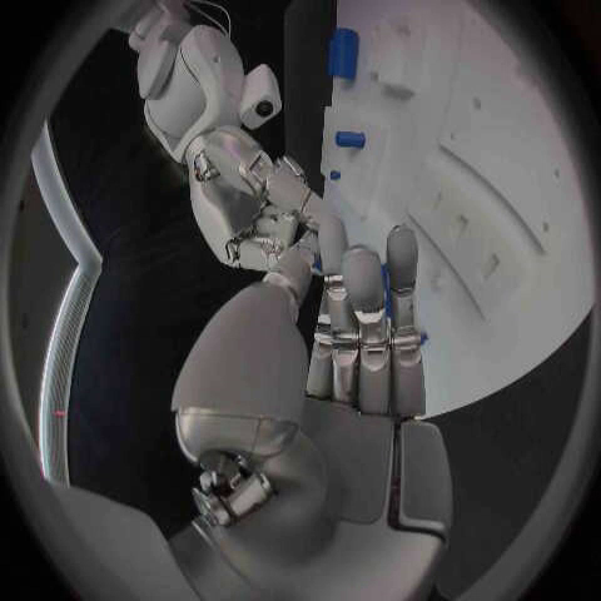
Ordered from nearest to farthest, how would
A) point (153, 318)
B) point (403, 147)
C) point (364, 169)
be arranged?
point (403, 147), point (364, 169), point (153, 318)

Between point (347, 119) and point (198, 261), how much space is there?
980 millimetres

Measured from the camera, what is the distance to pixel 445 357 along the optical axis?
146 millimetres

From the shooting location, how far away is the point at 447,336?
0.456 feet

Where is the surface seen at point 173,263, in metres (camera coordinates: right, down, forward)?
(-0.814, -0.185, 0.880)

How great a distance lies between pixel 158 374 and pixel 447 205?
104.3 cm

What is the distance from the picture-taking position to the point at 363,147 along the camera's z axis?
0.578ft

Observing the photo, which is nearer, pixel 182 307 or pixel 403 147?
pixel 403 147

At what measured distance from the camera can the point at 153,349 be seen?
0.671 m

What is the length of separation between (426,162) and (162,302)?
1.148 meters

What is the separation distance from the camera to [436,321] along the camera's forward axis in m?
0.152

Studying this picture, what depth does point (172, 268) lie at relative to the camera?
86.7 cm

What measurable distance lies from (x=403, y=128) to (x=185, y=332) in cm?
96.4

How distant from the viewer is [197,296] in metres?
0.814

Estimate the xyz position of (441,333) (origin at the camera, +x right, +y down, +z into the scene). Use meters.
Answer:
(0.152, 0.029, 0.148)

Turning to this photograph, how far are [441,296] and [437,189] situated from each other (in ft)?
0.274

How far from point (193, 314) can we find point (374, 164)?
91.0 cm

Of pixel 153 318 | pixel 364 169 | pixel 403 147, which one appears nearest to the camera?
pixel 403 147

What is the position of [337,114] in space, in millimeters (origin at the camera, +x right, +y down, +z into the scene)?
(54, -229, 199)

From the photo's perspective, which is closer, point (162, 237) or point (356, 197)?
point (356, 197)

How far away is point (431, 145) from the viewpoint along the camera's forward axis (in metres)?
0.097

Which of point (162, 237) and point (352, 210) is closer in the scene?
point (352, 210)

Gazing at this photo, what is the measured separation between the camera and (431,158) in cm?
10.2
